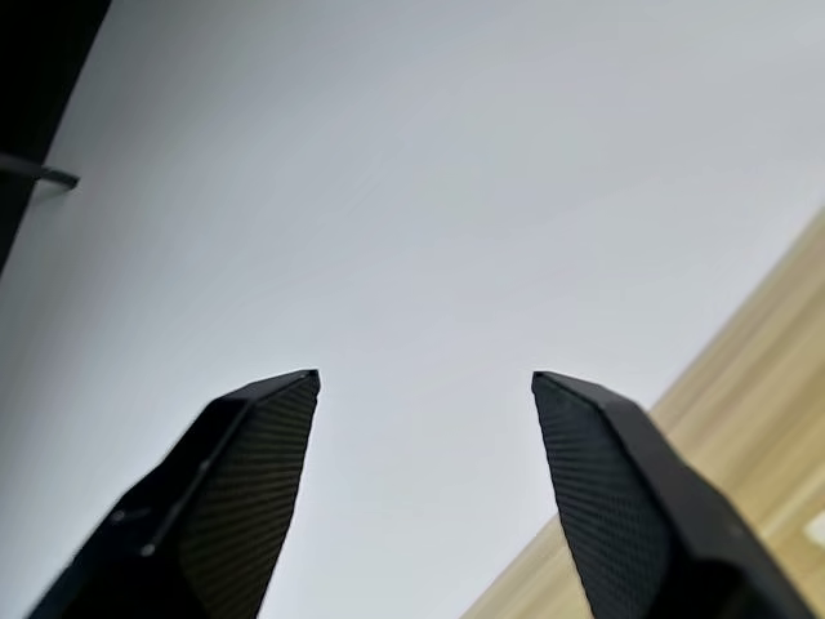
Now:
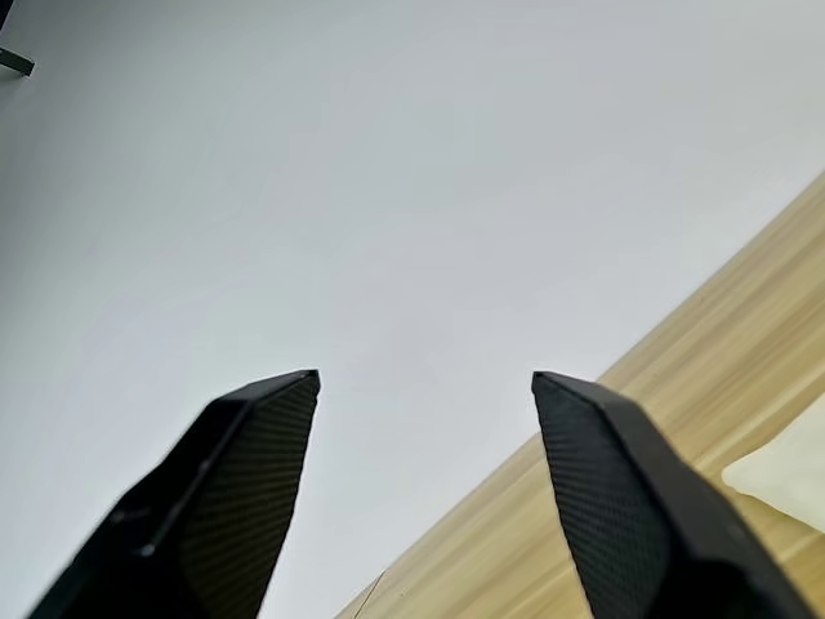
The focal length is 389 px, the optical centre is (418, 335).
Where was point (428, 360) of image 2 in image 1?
[454, 421]
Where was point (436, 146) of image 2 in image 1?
[439, 212]
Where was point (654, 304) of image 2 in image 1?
[680, 343]
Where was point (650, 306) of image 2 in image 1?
[677, 345]
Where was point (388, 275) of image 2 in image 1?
[405, 338]
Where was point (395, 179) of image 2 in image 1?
[403, 247]
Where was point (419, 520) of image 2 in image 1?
[462, 597]
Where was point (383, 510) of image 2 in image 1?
[423, 588]
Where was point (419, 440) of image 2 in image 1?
[453, 507]
